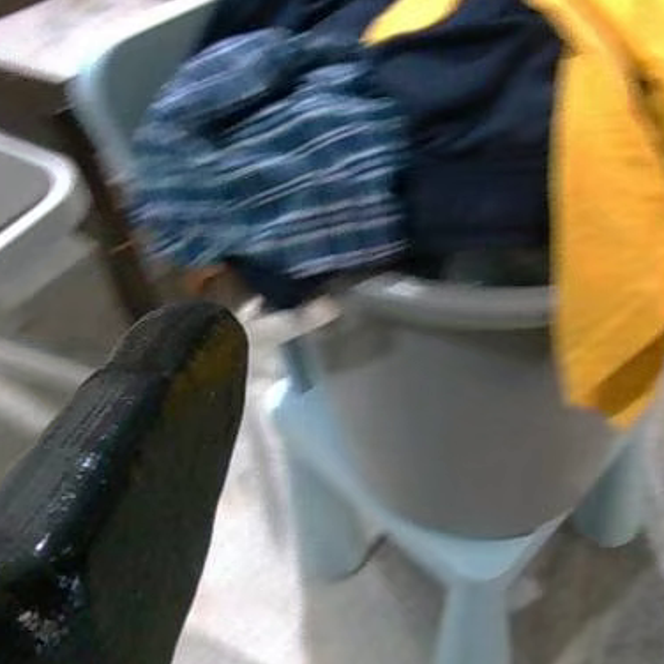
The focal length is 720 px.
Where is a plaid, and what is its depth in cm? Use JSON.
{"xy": [271, 156], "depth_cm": 33.5}
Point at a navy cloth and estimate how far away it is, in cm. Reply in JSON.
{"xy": [470, 78], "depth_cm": 33.2}
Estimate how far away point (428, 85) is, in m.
0.337
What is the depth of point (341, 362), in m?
0.451
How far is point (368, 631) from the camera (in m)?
0.842
